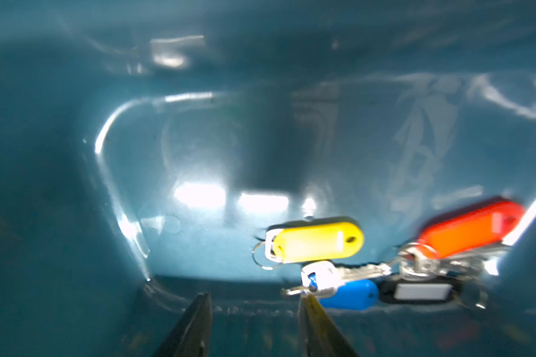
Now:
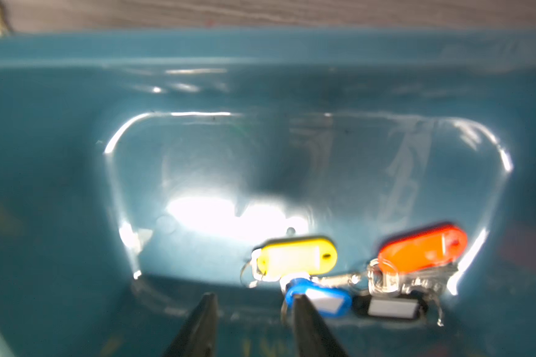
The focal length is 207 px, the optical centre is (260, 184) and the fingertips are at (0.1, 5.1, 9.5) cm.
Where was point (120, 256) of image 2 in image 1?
[127, 261]
